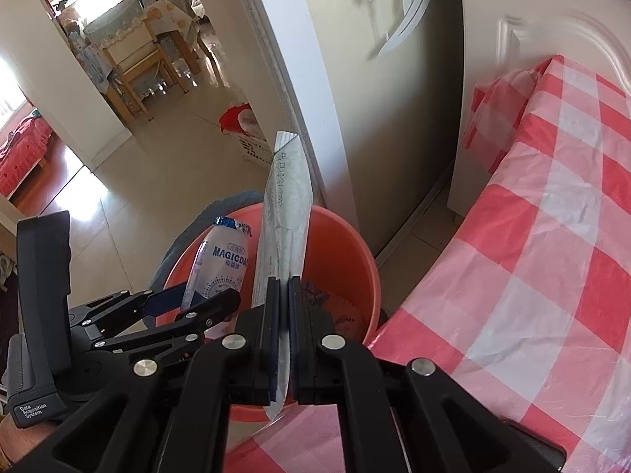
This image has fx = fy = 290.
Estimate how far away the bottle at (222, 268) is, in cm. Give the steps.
Real span ≈ 4.0 cm
Opposite edges: (195, 260), (244, 275)
Span in the image = sqrt((244 - 195)^2 + (275 - 260)^2) = 51 px
Depth = focal length * real span / span in the image = 290 * 4.0 / 51 = 22.7 cm
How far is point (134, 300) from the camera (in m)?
0.20
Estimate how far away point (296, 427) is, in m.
0.12
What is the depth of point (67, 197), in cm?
177.6
